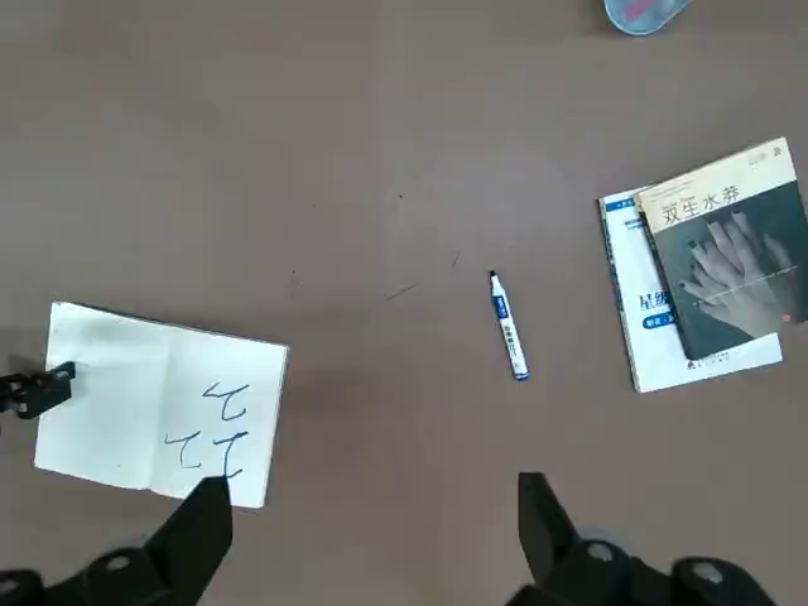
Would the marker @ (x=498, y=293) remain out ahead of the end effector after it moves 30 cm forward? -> yes
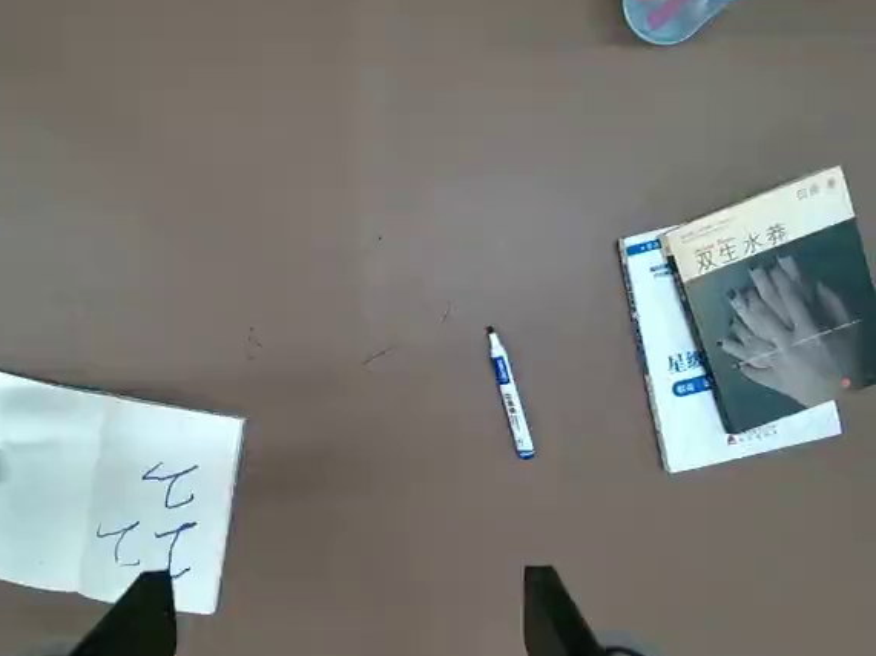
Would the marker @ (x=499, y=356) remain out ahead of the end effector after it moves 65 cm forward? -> no
